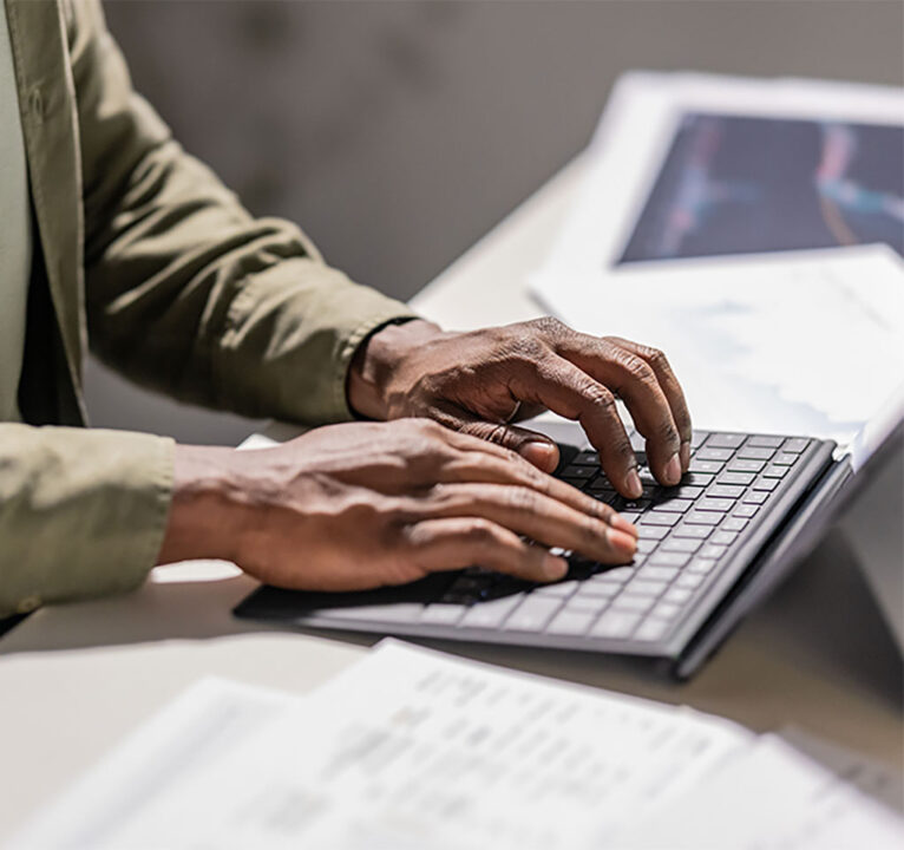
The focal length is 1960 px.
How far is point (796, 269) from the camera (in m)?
1.329
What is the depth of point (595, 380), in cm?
105.0
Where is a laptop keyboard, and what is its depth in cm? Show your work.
Position in the image: (660, 560)
Opposite edges: (426, 623), (812, 443)
Size in the image = sqrt((812 - 426)^2 + (623 - 443)^2) = 426 px
Real size ≈ 20.0 cm
Depth = focal length * real size / size in the image = 1960 * 20.0 / 426 = 92.0 cm
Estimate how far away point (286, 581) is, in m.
0.936
